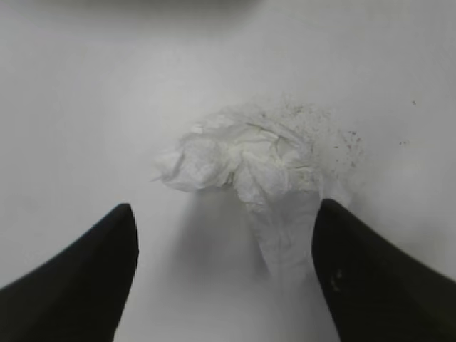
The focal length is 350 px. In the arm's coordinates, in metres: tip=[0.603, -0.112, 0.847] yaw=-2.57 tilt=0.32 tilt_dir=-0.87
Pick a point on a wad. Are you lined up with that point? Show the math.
Wad: at (249, 157)
Spot straight below the gripper: (228, 190)
Offset right in the image: about 0.010 m
Offset up in the image: about 0.020 m
Image right, in the arm's axes = (cos(yaw), sin(yaw)) = (cos(-2.57), sin(-2.57)) = (-0.841, -0.541)
Image up, in the arm's axes = (-sin(yaw), cos(yaw)) = (0.541, -0.841)
Move = offset right * image right + offset up * image up = 0.010 * (-0.841, -0.541) + 0.020 * (0.541, -0.841) = (0.002, -0.022) m
Goal = tip + move = (0.603, -0.112) + (0.002, -0.022) = (0.605, -0.134) m
Length of the move = sqrt(0.002^2 + (-0.022)^2) = 0.022 m
Lined up (within 0.02 m)? 0.022 >= 0.02, so no
